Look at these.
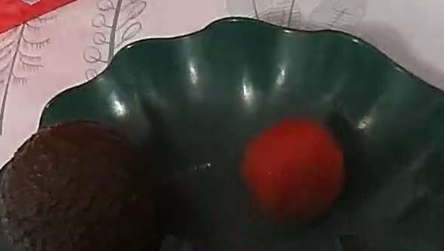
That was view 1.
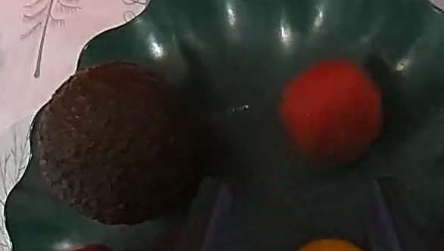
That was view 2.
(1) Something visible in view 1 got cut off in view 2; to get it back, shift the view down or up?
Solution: up
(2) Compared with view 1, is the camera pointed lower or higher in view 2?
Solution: lower
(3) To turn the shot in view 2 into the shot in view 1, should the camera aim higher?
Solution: yes
